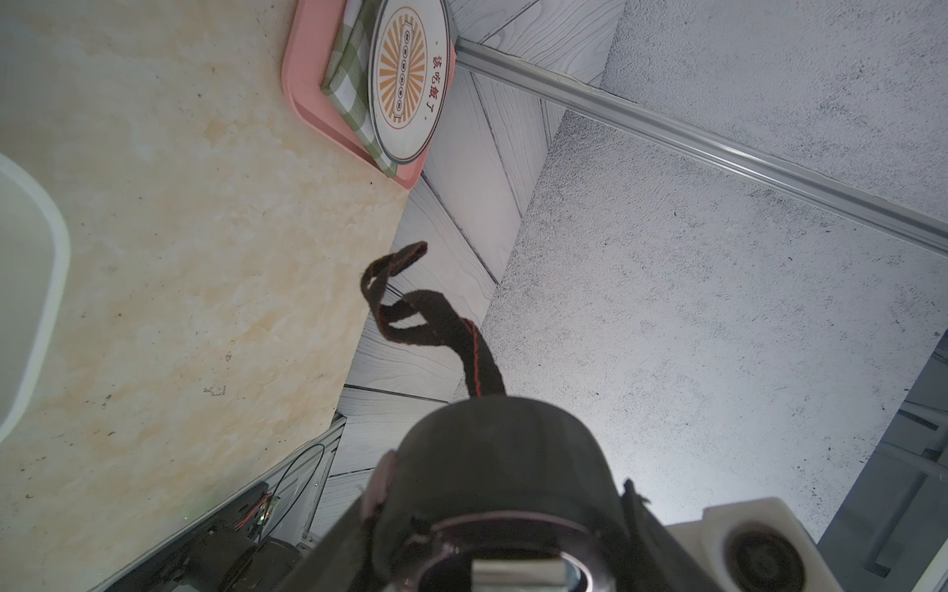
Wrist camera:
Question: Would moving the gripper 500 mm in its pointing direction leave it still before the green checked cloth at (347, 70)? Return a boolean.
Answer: False

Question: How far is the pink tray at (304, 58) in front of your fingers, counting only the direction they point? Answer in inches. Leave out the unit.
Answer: 11.9

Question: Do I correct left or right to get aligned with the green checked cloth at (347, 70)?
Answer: left

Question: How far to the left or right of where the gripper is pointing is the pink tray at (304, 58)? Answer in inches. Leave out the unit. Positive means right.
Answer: -6.4

